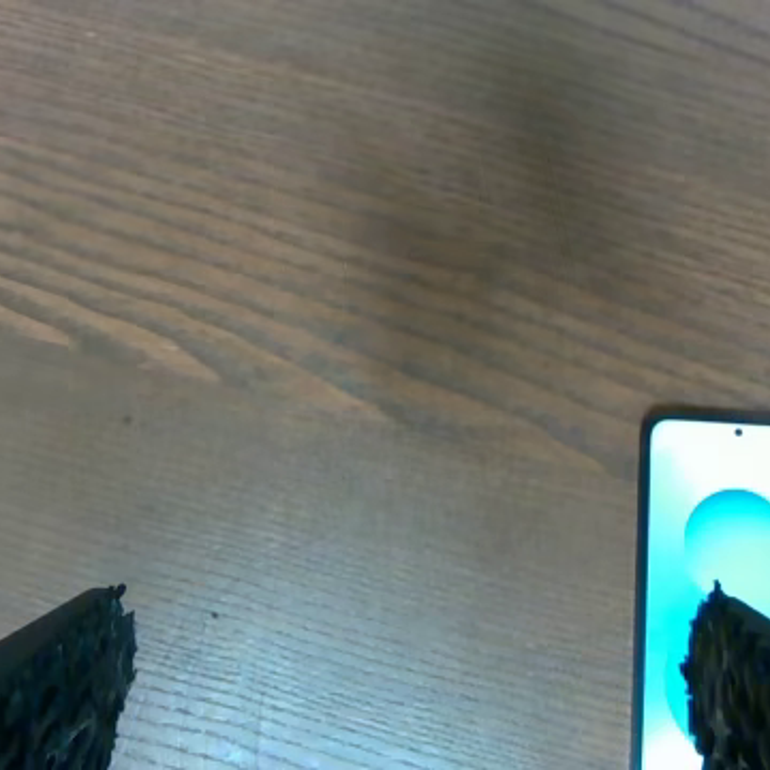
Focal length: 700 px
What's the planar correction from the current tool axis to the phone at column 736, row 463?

right 5.2 inches; down 3.1 inches

